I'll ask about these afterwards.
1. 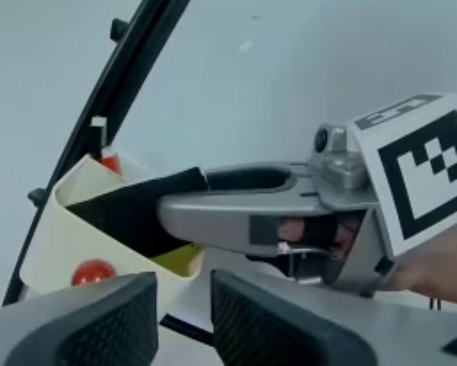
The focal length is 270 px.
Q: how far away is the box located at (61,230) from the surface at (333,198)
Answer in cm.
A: 18 centimetres
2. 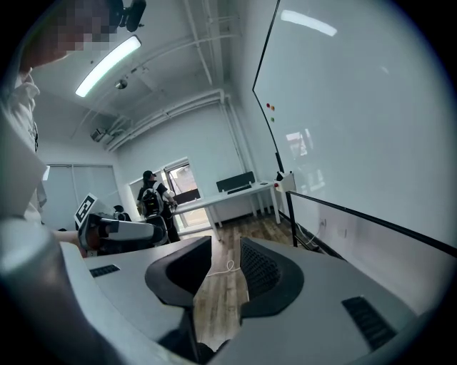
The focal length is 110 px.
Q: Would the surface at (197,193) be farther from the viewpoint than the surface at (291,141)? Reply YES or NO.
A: YES
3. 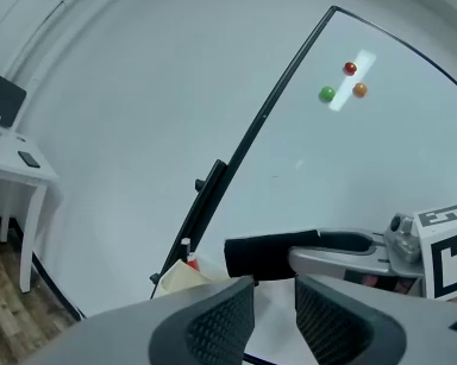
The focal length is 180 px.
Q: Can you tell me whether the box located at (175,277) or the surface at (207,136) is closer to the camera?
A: the box located at (175,277)
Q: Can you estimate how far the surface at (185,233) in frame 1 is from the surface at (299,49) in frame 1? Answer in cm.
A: 21 centimetres
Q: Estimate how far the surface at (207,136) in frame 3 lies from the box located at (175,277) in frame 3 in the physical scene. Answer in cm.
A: 25 centimetres
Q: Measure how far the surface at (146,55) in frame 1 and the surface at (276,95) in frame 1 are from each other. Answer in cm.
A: 13 centimetres
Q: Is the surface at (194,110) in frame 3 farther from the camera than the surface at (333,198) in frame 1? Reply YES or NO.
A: YES
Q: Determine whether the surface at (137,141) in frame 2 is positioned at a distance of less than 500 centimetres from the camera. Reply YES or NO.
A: YES
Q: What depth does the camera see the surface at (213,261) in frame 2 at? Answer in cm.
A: 135 centimetres
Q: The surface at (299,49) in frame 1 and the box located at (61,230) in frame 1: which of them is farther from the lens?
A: the surface at (299,49) in frame 1
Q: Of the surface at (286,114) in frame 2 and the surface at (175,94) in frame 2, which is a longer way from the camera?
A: the surface at (175,94) in frame 2
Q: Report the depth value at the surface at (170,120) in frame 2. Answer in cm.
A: 228 centimetres
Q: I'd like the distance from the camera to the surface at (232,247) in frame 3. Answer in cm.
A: 20 centimetres
